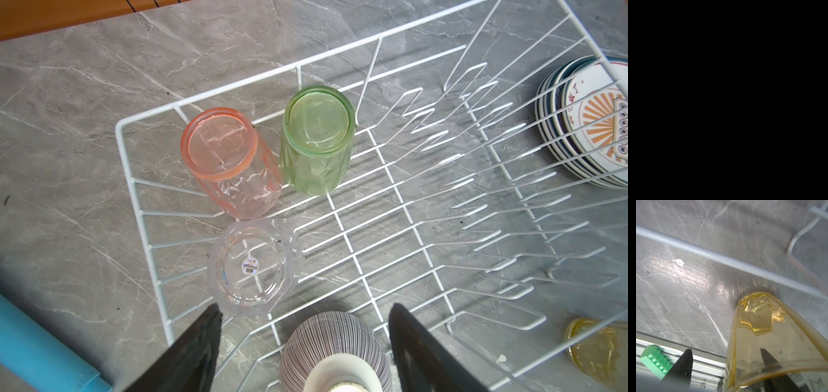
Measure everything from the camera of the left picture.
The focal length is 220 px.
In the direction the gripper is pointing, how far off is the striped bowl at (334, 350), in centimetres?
5.5 cm
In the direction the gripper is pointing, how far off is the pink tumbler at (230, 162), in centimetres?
10.9 cm
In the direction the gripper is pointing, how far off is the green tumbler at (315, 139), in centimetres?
12.2 cm
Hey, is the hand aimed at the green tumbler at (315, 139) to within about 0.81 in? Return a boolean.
False
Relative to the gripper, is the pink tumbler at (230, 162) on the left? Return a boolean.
True
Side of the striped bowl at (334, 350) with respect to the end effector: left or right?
Right
